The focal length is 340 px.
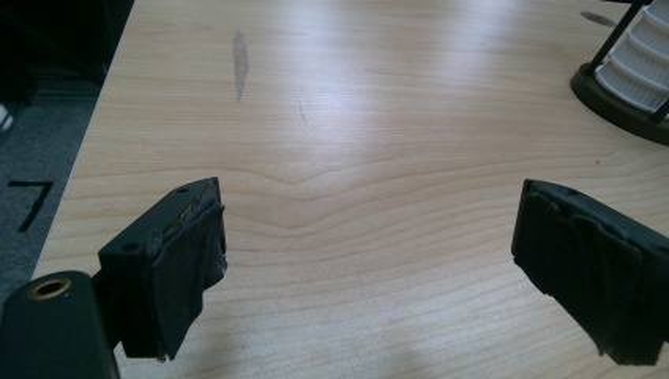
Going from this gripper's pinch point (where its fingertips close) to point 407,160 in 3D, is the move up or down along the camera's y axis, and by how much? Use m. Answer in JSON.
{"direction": "up", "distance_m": 0.023}

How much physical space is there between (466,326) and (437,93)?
16.7cm

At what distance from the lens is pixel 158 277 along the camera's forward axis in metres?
0.063

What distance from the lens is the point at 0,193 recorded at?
0.884 metres

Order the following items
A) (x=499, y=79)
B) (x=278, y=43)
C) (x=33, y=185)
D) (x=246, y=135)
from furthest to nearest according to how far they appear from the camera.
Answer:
(x=33, y=185), (x=499, y=79), (x=278, y=43), (x=246, y=135)

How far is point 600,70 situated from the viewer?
10.73 inches

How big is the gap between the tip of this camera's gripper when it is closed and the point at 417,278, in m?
0.043

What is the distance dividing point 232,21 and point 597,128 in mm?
285

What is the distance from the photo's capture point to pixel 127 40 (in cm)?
22.1

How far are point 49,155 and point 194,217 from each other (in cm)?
122.4

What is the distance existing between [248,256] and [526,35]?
0.381 metres

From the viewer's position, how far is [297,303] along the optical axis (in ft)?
0.396

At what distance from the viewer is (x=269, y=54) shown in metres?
0.239

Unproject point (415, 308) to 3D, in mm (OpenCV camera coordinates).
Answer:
(30, 44, 127)

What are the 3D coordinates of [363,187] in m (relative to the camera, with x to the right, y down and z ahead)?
(0.014, -0.001, 0.166)

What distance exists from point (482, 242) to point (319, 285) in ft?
0.257

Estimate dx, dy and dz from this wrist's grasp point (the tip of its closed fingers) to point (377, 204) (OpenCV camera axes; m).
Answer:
(0.011, -0.001, 0.046)

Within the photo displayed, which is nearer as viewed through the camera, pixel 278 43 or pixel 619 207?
pixel 619 207

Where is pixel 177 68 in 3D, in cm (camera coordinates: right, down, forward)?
(-9.6, -7.4, 20.8)

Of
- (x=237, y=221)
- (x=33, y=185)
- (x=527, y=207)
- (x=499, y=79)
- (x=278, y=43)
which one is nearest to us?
(x=527, y=207)

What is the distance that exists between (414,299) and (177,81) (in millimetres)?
175

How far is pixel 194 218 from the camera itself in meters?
0.077

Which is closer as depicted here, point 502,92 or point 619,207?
point 619,207

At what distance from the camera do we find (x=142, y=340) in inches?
2.56

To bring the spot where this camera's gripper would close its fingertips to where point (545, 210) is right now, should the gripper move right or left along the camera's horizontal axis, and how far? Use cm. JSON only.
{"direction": "right", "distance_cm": 4.2}

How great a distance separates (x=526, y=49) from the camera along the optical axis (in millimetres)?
332
